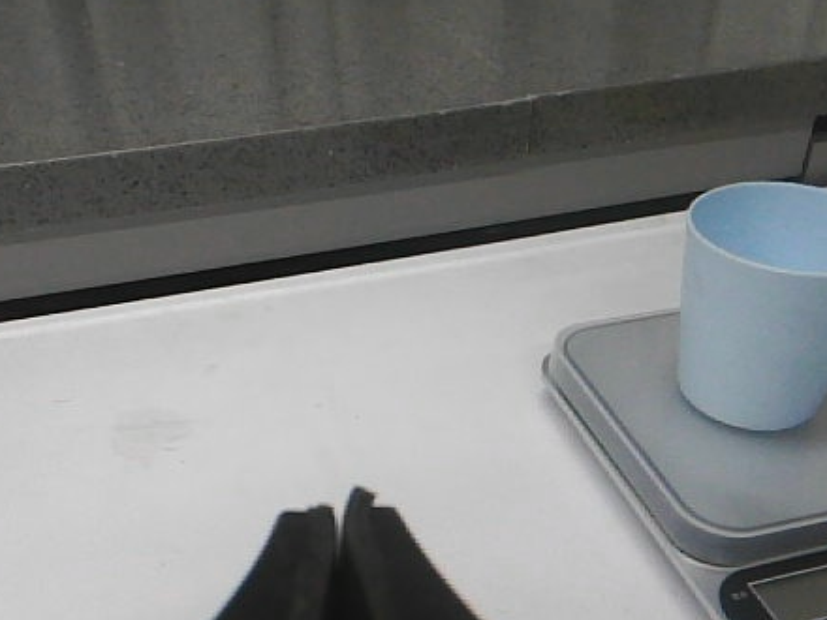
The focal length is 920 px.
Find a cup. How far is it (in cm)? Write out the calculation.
Position in the image: (812, 243)
Endpoints: (776, 429), (797, 184)
Size in pixels = √((797 - 776)² + (429 - 184)²) = 246 px
Actual size ≈ 10.2 cm
Depth = focal length × actual size / size in pixels = 920 × 10.2 / 246 = 38.1 cm
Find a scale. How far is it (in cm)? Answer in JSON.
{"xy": [799, 530], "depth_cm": 34.9}
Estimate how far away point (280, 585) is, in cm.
9.8
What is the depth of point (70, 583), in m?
0.381
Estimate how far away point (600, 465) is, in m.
0.426
